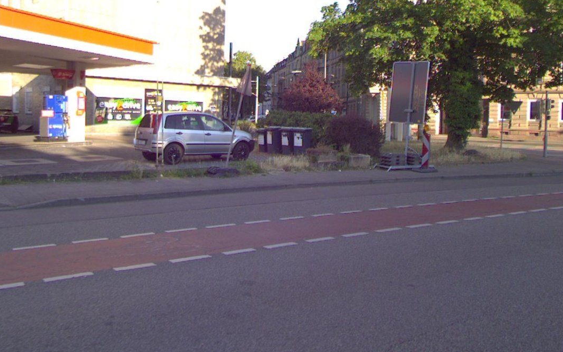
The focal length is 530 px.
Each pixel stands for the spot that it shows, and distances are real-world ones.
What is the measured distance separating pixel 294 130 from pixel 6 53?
12.0 meters

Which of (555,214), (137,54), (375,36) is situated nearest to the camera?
(555,214)

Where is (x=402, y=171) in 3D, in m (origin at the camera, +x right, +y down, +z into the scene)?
(3.67, -0.16, 16.75)

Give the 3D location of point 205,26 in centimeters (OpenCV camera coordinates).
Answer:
(-550, -1039, 3697)

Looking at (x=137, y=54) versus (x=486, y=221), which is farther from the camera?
(x=137, y=54)

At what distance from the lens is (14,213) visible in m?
8.61

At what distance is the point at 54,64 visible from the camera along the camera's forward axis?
24175 mm

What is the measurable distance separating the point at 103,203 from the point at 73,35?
10.1 m

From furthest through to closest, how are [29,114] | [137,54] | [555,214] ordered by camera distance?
[29,114] → [137,54] → [555,214]

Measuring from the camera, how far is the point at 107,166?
1423cm

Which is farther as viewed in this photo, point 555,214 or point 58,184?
point 58,184

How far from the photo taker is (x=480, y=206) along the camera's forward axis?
10.6 metres

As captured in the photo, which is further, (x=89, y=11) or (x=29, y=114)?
(x=29, y=114)

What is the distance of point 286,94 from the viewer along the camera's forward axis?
25.2 m

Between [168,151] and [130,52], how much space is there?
7.34m

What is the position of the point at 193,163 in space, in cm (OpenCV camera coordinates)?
(-262, -35, 1539)

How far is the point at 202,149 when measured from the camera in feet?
52.4

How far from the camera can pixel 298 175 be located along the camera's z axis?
14.7 metres

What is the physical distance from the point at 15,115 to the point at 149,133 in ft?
68.1

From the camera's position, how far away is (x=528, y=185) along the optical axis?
1484 cm

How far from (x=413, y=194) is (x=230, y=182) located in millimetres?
4214

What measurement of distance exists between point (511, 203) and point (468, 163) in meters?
9.64

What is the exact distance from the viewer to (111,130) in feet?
105
